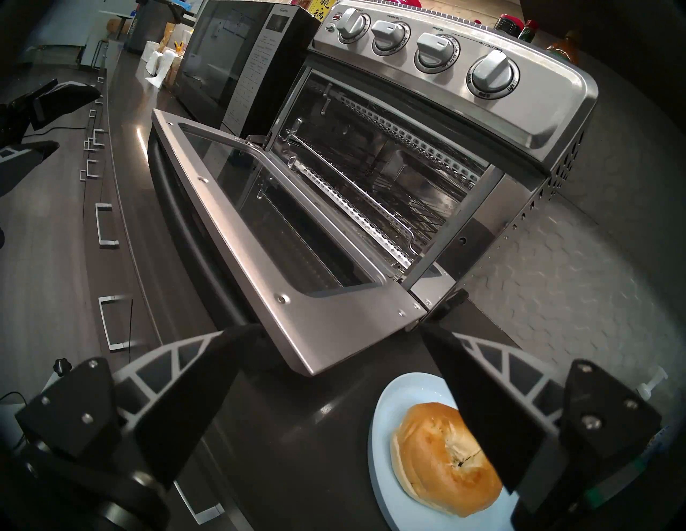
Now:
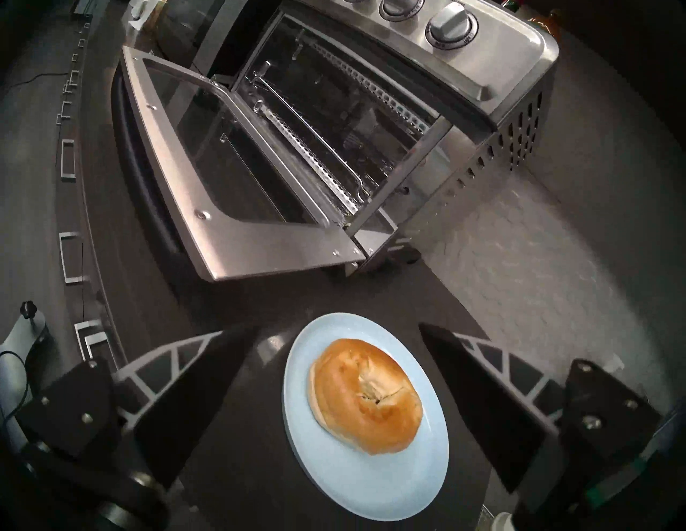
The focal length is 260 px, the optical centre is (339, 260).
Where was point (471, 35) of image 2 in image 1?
[514, 83]
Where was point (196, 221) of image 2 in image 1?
[278, 306]
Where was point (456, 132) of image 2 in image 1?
[508, 180]
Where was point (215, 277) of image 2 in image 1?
[311, 372]
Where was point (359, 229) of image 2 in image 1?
[415, 282]
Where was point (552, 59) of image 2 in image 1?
[594, 98]
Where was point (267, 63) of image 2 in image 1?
[298, 121]
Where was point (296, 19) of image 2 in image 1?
[324, 74]
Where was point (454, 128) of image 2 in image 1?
[505, 176]
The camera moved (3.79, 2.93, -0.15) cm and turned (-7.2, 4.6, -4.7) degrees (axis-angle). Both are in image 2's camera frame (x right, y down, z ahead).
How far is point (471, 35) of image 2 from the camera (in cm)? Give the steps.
In image 1: (514, 83)
Lens distortion: too large to triangulate
Depth by eye ≈ 19.5 cm
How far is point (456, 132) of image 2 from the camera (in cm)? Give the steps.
In image 1: (508, 180)
Lens distortion: too large to triangulate
Depth by eye ≈ 23.6 cm
